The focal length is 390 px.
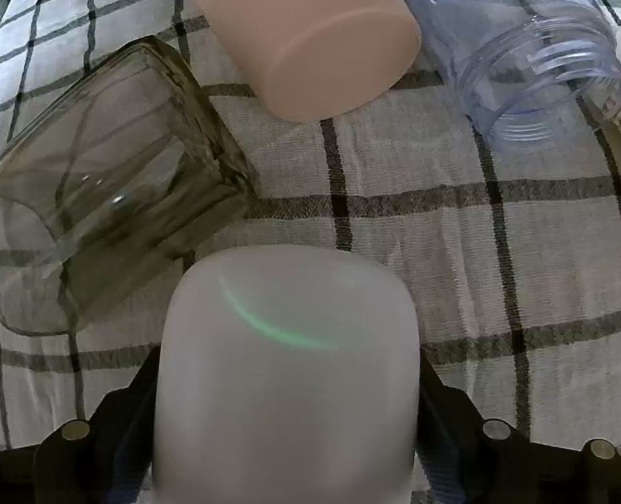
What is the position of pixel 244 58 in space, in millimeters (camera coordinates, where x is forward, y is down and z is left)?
(107, -58, 19)

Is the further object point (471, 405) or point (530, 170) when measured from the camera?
point (530, 170)

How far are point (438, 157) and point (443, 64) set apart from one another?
0.114ft

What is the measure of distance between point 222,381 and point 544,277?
111 millimetres

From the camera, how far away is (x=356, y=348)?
77mm

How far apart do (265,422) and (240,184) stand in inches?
2.64

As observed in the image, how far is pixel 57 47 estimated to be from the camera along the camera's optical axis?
0.18 metres

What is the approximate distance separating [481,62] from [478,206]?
5.2cm

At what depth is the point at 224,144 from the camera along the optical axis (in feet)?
0.33

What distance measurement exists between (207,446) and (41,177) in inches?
3.60

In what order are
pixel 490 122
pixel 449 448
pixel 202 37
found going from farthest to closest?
pixel 202 37 > pixel 490 122 > pixel 449 448

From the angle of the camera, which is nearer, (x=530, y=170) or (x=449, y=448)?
(x=449, y=448)

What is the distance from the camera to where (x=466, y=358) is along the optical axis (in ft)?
0.39

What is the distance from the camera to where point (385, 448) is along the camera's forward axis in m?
0.07

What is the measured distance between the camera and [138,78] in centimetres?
9.8

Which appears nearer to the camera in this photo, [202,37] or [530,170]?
[530,170]

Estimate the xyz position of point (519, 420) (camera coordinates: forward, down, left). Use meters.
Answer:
(0.112, 0.057, -0.072)

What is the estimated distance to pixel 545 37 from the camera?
7.9 cm

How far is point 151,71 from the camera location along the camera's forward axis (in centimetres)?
9.8

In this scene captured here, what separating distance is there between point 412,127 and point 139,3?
173mm

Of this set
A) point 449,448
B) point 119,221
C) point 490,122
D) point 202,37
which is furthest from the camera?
point 202,37

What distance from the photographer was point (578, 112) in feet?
0.42

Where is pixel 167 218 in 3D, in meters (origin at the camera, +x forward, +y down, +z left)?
(0.103, -0.009, 0.039)
